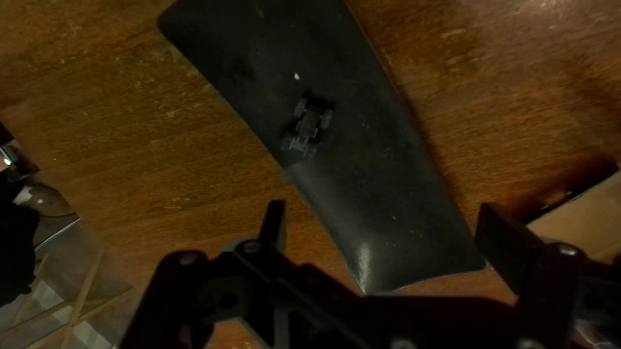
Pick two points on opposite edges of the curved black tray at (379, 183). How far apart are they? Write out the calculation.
Actual span ≈ 10.1 cm
Opposite edges: (284, 170), (394, 84)
Apparent span = √((394 − 284)² + (170 − 84)²) = 140 px
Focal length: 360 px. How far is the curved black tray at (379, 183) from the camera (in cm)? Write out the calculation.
Depth = focal length × actual span ÷ apparent span = 360 × 10.1 ÷ 140 = 26.0 cm
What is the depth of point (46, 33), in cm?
26.6
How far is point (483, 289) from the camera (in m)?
0.320
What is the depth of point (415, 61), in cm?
22.5
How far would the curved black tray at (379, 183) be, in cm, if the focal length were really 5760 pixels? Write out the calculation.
Depth = focal length × actual span ÷ apparent span = 5760 × 10.1 ÷ 140 = 415.5 cm
